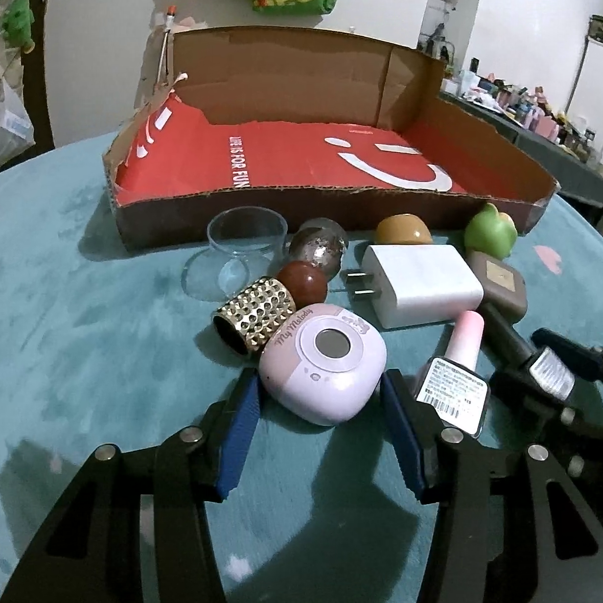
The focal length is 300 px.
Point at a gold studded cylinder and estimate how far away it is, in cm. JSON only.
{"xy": [253, 315], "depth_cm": 12.2}
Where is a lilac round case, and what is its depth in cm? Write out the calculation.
Position in the image: (322, 364)
Opposite edges: (273, 333), (372, 393)
Apparent span = sqrt((372 - 273)^2 + (393 - 333)^2) = 116 px
Actual span ≈ 4.4 cm
Distance from the camera = focal length * actual span / apparent span = 300 * 4.4 / 116 = 11.4 cm
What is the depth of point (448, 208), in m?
0.196
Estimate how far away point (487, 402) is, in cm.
10.9
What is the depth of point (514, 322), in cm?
16.1
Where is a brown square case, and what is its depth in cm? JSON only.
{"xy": [498, 280], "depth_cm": 16.7}
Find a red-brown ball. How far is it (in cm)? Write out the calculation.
Position in the image: (302, 280)
Opposite edges: (289, 293), (322, 271)
Apparent span = sqrt((322 - 289)^2 + (293 - 271)^2) = 40 px
Actual span ≈ 1.9 cm
Distance from the camera = focal length * actual span / apparent span = 300 * 1.9 / 40 = 14.2 cm
